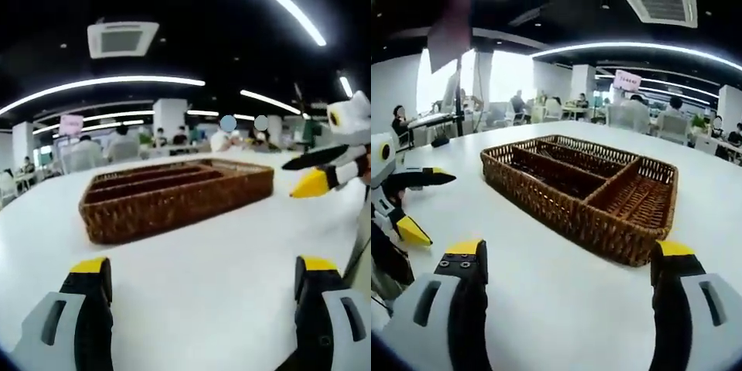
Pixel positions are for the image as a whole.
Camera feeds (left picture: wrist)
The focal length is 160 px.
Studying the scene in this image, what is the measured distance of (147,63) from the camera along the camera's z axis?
7.929 feet

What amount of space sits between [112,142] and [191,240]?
7.673ft

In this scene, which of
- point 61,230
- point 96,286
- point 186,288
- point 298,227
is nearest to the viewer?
point 96,286

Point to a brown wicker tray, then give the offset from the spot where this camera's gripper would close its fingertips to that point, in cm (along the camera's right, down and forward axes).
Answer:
(164,213), offset (-3.1, -1.9, 8.3)

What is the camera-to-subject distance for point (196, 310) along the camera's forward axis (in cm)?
9.1

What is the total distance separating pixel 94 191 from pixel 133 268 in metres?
0.152

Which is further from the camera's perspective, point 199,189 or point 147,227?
point 199,189

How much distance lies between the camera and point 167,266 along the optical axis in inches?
5.60

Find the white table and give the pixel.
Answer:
(26, 232)

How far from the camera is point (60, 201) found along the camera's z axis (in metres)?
0.342

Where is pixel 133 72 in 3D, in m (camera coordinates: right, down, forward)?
(-1.105, -2.309, 2.660)

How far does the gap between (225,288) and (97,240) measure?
15.7 cm

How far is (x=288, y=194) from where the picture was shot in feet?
0.971

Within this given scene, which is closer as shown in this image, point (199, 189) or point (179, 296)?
point (179, 296)

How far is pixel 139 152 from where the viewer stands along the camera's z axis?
2.349m

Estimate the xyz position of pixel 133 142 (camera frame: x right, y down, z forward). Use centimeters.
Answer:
(-77.3, -64.3, 227.2)

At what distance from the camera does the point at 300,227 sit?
174 mm

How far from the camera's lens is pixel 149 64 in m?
2.450

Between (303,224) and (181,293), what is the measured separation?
0.186m
